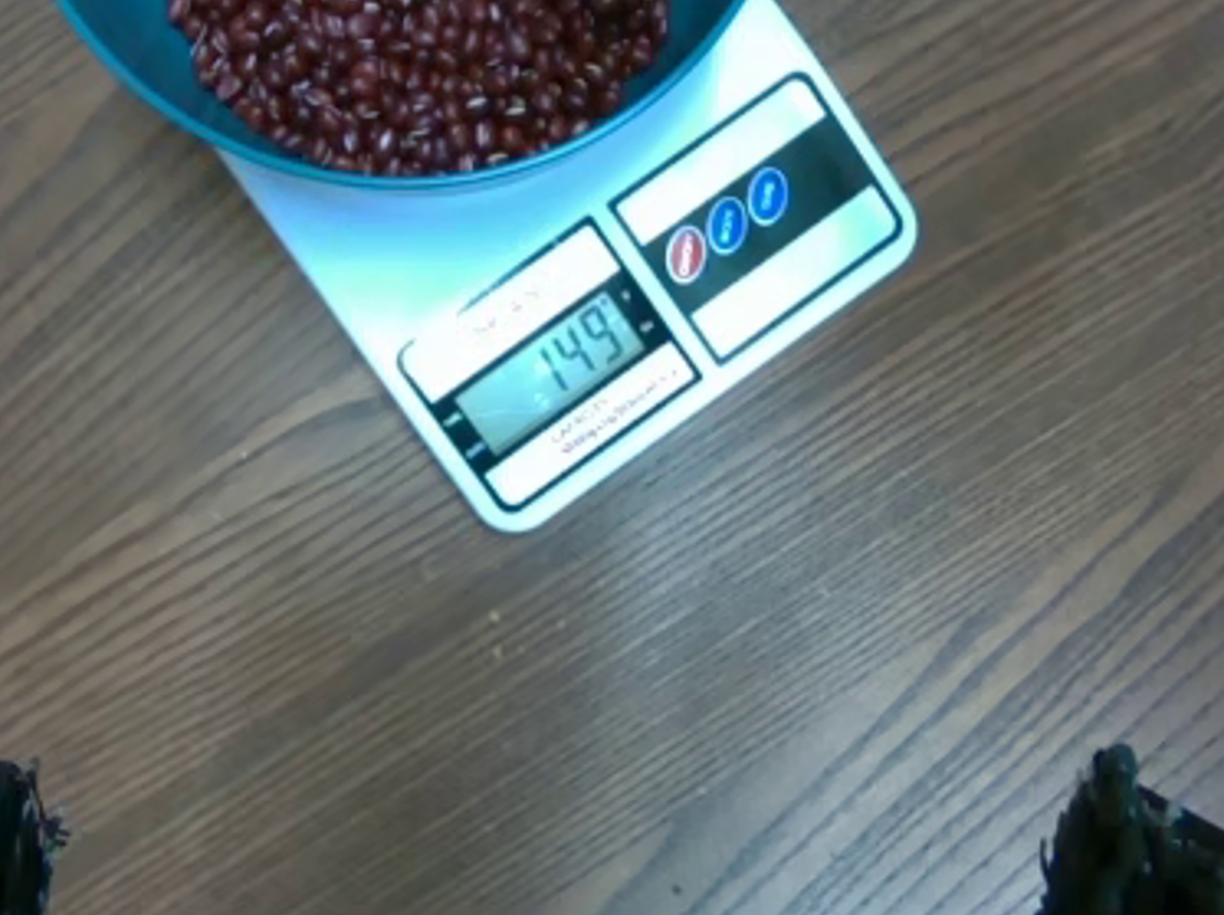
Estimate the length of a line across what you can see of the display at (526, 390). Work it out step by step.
True size ≈ 5.2 cm
Opposite edges: (474, 428), (624, 322)
Size in the image = √((624 − 474)² + (428 − 322)²) = 184 px
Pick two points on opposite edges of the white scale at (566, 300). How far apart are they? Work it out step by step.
True size ≈ 15.3 cm
Opposite edges: (366, 354), (806, 44)
Size in the image = √((806 − 366)² + (354 − 44)²) = 538 px
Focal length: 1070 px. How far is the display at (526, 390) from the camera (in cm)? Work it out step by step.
Distance = focal length × true size ÷ size in the image = 1070 × 5.2 ÷ 184 = 30.2 cm
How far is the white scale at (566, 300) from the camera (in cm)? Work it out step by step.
Distance = focal length × true size ÷ size in the image = 1070 × 15.3 ÷ 538 = 30.4 cm
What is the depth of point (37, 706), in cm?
31.3
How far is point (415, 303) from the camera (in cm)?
29.7
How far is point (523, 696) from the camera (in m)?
0.315
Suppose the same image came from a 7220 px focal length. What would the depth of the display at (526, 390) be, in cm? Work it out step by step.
Distance = focal length × true size ÷ size in the image = 7220 × 5.2 ÷ 184 = 204.0 cm
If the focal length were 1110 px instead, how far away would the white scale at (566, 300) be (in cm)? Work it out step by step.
Distance = focal length × true size ÷ size in the image = 1110 × 15.3 ÷ 538 = 31.6 cm
